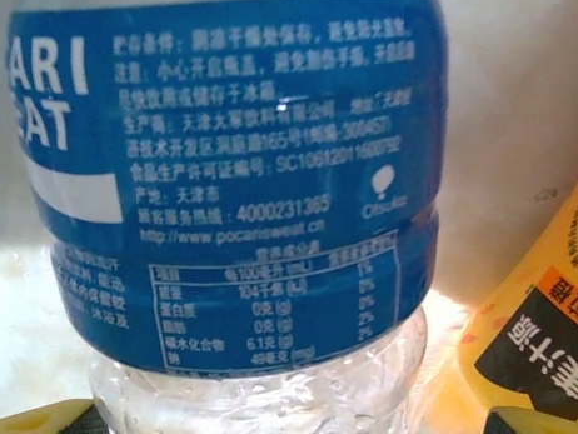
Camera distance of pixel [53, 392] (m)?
0.141 metres
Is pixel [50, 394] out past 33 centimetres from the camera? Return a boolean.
false
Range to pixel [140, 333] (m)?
0.072 metres
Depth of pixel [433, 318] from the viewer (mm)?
137 millimetres
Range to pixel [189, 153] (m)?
0.062 metres
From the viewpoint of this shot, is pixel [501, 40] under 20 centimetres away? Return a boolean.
true
